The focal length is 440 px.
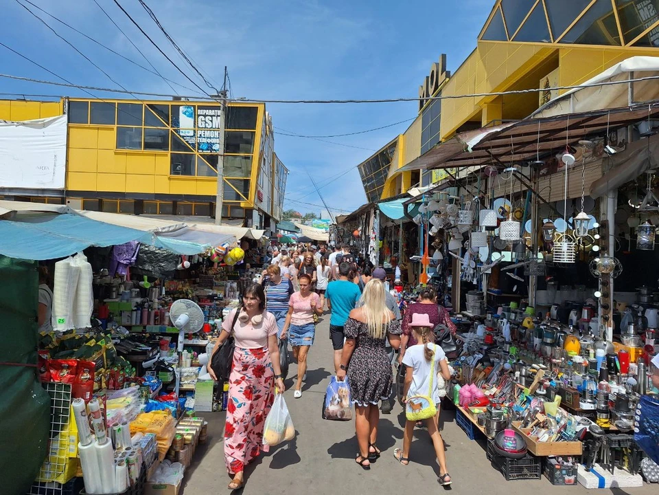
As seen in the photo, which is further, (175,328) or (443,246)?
(443,246)

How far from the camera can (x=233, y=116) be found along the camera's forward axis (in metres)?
22.1

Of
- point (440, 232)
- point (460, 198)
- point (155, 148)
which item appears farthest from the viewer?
point (155, 148)

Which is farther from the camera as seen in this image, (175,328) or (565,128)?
(175,328)

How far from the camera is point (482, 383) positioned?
5.29 metres

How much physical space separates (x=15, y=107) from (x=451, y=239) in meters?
23.2

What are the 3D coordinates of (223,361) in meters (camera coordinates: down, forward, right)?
(1.15, 4.39, -1.07)

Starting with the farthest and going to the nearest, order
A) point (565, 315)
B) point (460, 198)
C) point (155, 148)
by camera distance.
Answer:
point (155, 148), point (460, 198), point (565, 315)

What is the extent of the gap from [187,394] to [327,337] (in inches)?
176

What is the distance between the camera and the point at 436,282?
1021 cm

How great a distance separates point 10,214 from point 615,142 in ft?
24.7

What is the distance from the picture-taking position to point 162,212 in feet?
75.7

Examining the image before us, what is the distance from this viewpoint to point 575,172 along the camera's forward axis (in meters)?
5.53

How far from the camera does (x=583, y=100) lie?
5.58 meters

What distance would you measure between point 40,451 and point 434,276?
8.34 m

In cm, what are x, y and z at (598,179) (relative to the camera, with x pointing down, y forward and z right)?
(-75, 482, 299)

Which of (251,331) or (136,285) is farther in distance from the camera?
(136,285)

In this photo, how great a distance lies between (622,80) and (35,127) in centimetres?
2414

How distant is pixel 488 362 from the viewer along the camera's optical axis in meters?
5.68

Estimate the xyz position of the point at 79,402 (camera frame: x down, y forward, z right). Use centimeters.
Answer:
(109, 307, -176)

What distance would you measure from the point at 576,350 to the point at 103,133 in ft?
74.6

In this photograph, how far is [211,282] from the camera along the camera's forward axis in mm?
11484

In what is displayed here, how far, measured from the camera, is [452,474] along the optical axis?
393 cm
